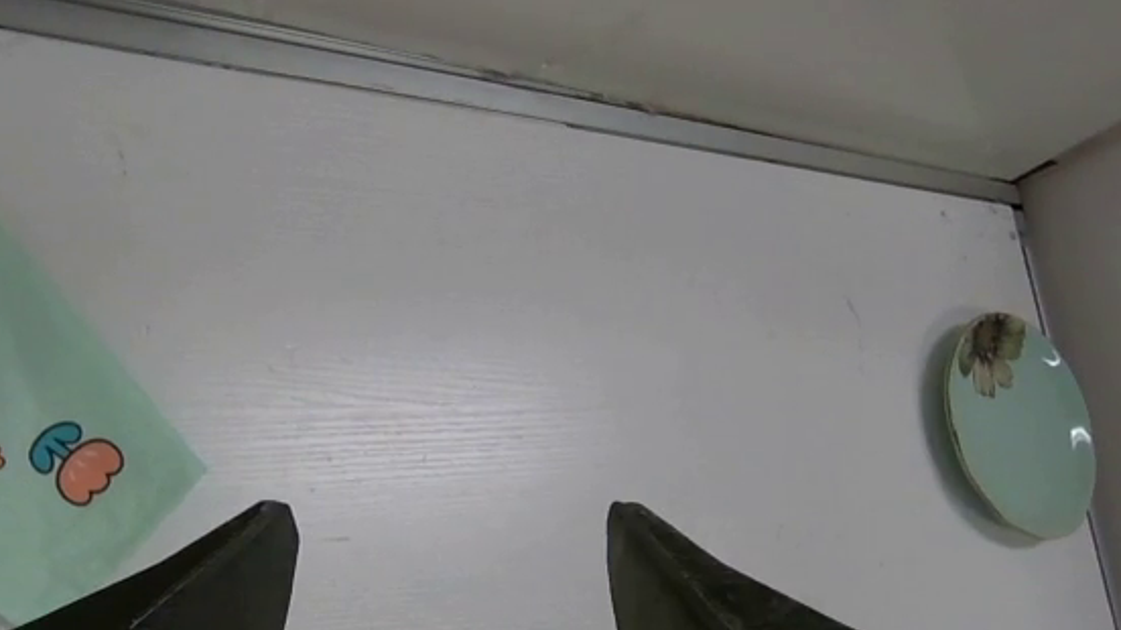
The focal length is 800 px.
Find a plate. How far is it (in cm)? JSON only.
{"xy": [1014, 403], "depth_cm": 70.9}
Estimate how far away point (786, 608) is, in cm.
9.2
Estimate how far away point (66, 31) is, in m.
0.42
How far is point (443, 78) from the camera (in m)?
0.52
